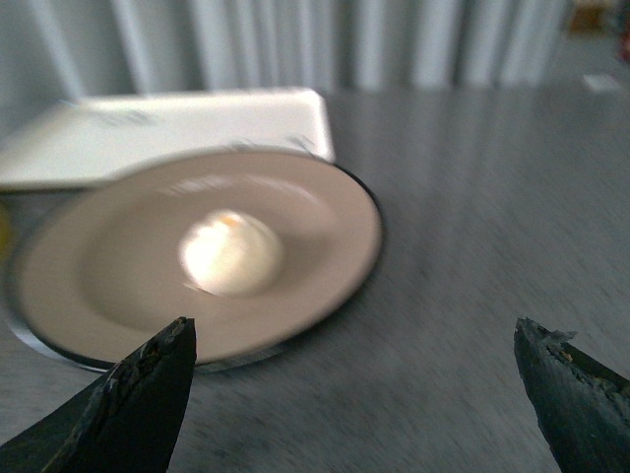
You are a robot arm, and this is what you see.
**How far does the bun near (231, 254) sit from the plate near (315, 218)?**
Roughly 7.7 cm

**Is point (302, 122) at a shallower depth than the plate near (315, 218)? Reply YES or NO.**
NO

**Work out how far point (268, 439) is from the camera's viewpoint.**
Roughly 18.7 cm

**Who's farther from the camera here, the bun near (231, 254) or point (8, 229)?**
Point (8, 229)

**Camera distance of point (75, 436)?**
Roughly 6.1 cm

